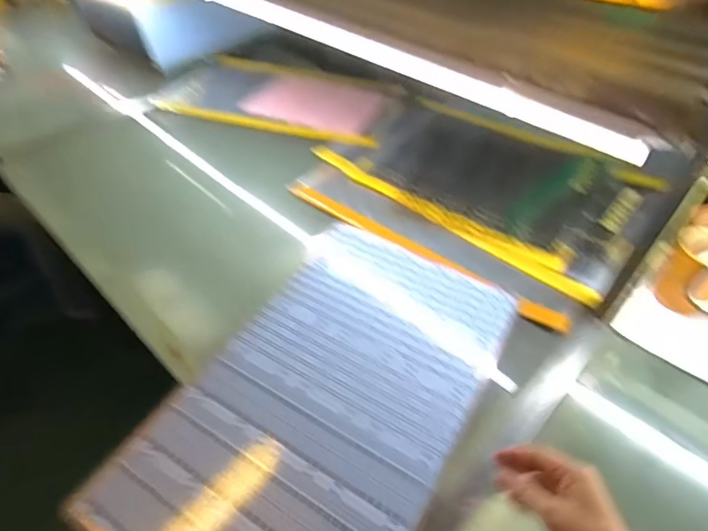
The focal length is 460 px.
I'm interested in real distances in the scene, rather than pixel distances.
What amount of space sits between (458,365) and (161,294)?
50.0cm

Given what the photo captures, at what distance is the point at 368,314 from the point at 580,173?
22.15 inches

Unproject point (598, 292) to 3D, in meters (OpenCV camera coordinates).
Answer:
(0.364, 0.041, 0.691)

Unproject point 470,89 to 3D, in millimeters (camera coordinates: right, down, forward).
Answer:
(159, -241, 632)

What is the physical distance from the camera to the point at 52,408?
1215mm

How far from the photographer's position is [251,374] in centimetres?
61.4

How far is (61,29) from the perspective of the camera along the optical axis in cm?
199.4

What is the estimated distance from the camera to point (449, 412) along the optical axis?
584 millimetres

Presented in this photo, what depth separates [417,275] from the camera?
29.57 inches

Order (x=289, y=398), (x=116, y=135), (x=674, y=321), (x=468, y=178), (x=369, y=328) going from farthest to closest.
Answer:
(x=116, y=135)
(x=468, y=178)
(x=674, y=321)
(x=369, y=328)
(x=289, y=398)

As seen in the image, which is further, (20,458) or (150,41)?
(150,41)

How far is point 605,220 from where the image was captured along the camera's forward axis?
839mm

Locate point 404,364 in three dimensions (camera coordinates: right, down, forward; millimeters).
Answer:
(69, 137, 636)

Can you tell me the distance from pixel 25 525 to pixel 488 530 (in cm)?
108.6

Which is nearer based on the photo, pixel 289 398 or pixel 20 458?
pixel 289 398

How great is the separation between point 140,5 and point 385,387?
44.75 inches

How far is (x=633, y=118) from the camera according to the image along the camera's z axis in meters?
0.516

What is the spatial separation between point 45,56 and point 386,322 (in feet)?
6.818

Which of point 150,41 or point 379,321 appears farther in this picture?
point 150,41

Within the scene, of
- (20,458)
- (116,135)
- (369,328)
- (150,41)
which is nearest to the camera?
(369,328)

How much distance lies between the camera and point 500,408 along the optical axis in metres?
0.624

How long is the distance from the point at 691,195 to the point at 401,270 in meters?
0.397

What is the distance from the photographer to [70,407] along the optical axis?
125.3cm
